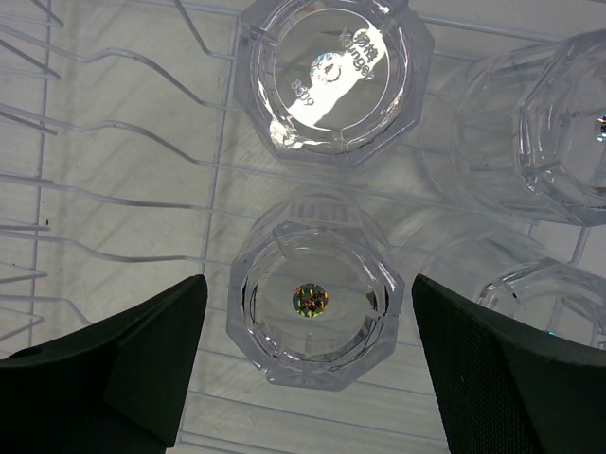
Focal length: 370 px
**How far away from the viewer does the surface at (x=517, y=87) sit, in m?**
I'd estimate 0.129 m.

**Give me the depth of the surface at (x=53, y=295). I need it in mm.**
It's about 263 mm away.

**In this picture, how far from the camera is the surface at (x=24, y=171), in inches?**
It's roughly 9.8 in from the lens.

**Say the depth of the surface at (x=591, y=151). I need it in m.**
I'd say 0.124 m.

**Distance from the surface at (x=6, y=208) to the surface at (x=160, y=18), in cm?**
Roughly 16.7 cm in a straight line.

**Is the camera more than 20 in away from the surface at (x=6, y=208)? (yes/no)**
no

